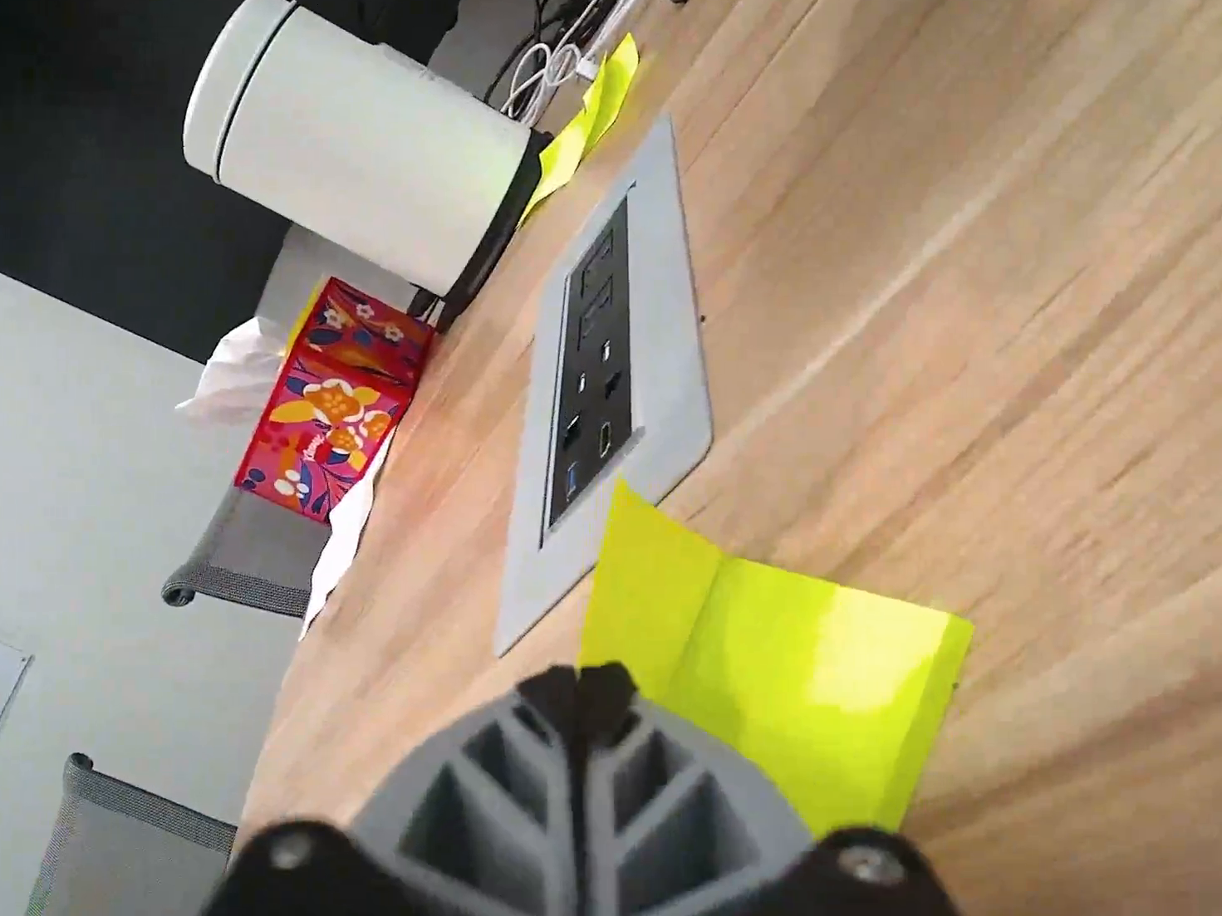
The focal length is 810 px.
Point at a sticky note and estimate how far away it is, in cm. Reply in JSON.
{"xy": [826, 682], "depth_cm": 13.1}
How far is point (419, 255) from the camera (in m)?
0.679
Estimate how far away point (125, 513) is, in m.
2.344
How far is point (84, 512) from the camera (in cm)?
227.7
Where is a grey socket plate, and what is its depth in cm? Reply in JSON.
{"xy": [672, 413], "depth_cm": 23.7}
